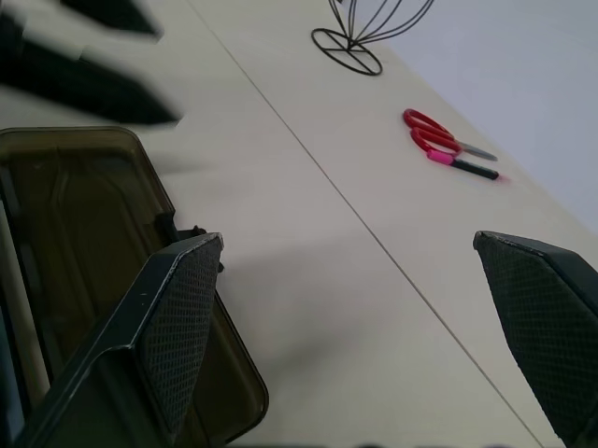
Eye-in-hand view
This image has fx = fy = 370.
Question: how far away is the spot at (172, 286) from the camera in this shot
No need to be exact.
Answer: 69 mm

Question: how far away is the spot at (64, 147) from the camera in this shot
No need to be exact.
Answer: 229 mm

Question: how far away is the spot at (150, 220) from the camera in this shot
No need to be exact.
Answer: 222 mm

